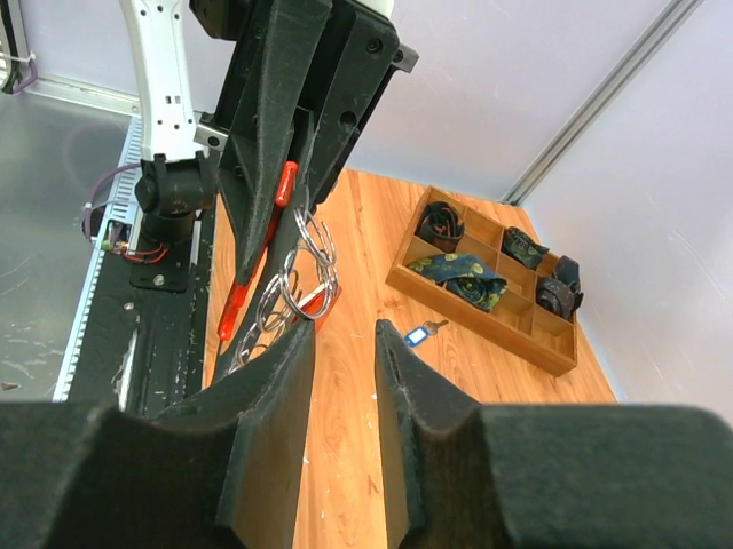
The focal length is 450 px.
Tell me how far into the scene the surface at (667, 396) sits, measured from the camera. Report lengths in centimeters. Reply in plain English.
From the lens, the surface at (667, 396) is about 73 cm away.
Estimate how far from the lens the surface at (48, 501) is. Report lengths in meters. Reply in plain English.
The range from the camera to the surface at (48, 501) is 0.03 m.
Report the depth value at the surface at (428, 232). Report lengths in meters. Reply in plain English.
The depth of the surface at (428, 232) is 0.78 m.
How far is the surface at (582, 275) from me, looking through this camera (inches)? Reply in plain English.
The range from the camera to the surface at (582, 275) is 36 in.
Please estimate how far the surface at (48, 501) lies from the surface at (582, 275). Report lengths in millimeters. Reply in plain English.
The direct distance between the surface at (48, 501) and the surface at (582, 275) works out to 1002 mm.
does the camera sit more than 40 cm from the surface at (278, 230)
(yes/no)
No.
